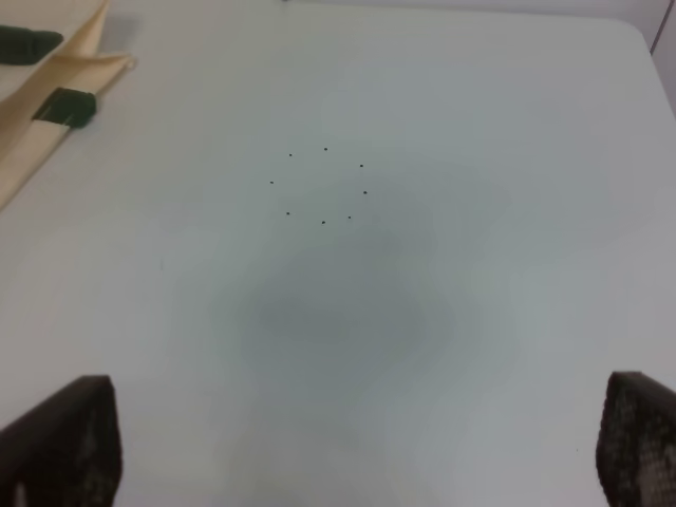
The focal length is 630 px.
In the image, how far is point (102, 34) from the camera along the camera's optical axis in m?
0.674

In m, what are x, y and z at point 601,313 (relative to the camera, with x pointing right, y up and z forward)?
(0.180, -0.038, 0.436)

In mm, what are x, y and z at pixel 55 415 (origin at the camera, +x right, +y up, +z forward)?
(-43, -24, 98)

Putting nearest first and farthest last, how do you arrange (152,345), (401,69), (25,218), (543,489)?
1. (543,489)
2. (152,345)
3. (25,218)
4. (401,69)

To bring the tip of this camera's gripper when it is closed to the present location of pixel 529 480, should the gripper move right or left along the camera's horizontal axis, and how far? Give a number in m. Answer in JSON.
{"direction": "right", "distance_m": 0.106}

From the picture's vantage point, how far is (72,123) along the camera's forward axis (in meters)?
0.576

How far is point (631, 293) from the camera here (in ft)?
1.459

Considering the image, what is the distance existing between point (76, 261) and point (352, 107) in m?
0.273

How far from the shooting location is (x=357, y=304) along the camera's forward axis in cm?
44.6

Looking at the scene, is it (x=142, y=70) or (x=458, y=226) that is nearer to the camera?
(x=458, y=226)

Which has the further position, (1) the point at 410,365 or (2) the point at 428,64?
(2) the point at 428,64

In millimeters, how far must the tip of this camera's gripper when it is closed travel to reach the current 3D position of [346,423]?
281

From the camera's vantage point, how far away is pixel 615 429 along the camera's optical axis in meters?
0.115

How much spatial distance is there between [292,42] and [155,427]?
1.376 feet

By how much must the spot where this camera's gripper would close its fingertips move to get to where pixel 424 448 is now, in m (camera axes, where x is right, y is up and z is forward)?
(0.048, -0.083, 0.260)

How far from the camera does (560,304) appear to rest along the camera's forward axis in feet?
1.446

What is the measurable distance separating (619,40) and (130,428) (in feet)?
1.860

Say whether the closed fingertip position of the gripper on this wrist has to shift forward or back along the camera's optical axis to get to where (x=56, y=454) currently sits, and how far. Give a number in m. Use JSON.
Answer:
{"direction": "back", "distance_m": 0.025}

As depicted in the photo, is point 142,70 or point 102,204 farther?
point 142,70

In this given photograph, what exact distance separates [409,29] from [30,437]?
0.637m

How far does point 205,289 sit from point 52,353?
0.355ft

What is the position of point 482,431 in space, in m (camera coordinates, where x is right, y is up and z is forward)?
(0.088, -0.105, 0.385)

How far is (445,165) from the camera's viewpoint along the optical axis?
0.532 metres

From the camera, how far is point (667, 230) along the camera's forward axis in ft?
1.571

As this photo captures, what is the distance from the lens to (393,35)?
0.654 meters

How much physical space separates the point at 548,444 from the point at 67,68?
53.5 centimetres

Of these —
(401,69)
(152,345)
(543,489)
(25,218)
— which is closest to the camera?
(543,489)
